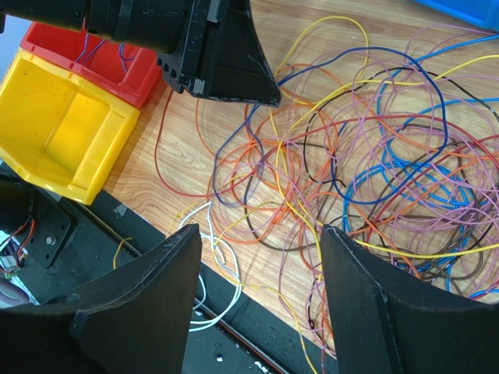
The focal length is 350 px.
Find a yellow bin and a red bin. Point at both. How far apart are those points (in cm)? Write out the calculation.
Yellow bin: pixel (56, 125), depth ≈ 48.2 cm
Red bin: pixel (73, 49), depth ≈ 45.9 cm
Gap across the image ≈ 10.2 cm
Depth gap = 48.2 - 45.9 = 2.3 cm
Straight-line distance = sqrt(gap across the image^2 + depth gap^2) = sqrt(10.2^2 + 2.3^2) = 10.5 cm
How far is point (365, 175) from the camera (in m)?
0.285
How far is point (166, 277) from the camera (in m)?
0.098
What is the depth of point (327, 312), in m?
0.275
